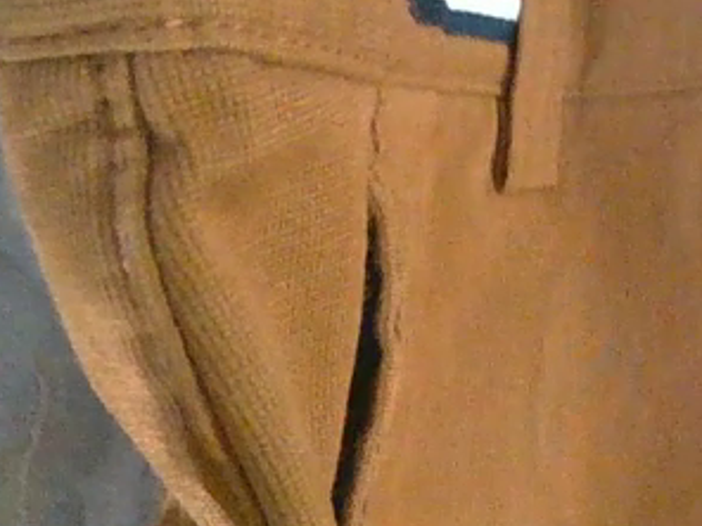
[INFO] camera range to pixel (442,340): 17.0 cm
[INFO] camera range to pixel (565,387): 18.7 cm
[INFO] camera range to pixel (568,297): 18.7 cm
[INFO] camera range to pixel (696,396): 20.1 cm
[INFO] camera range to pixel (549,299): 18.5 cm
